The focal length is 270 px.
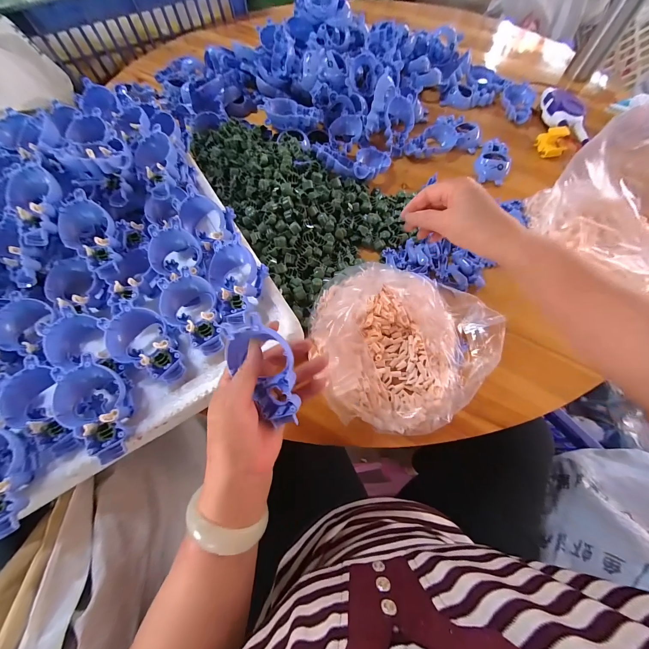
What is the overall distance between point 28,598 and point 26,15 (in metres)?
1.12

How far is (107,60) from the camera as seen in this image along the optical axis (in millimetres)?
755

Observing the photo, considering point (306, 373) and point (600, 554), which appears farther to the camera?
point (600, 554)

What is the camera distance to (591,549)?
1.385ft

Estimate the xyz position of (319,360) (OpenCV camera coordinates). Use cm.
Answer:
(-0.5, 3.3, 25.5)

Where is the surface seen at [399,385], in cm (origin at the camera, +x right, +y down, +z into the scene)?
(9.3, 7.5, 34.0)

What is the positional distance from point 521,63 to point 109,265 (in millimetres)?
1266

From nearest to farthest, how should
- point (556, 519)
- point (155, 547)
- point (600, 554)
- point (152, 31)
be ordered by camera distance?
point (155, 547)
point (600, 554)
point (556, 519)
point (152, 31)

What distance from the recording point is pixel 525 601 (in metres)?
0.18

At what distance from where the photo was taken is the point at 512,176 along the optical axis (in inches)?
19.71

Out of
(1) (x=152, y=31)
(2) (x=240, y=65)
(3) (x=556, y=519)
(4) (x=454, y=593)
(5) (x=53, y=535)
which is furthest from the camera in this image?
(1) (x=152, y=31)

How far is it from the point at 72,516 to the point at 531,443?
684 mm

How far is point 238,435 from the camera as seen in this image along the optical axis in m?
0.21

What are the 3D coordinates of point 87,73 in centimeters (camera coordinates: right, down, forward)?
(-64.9, -68.9, 75.2)

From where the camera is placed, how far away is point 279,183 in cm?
40.7

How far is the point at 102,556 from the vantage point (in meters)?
0.27

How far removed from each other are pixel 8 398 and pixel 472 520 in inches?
26.35

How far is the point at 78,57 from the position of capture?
2.388 feet

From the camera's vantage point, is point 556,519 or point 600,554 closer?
point 600,554

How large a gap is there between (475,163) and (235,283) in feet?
1.55

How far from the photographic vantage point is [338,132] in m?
0.51

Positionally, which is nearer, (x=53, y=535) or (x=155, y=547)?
(x=53, y=535)

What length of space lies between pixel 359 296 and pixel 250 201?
8.81 inches
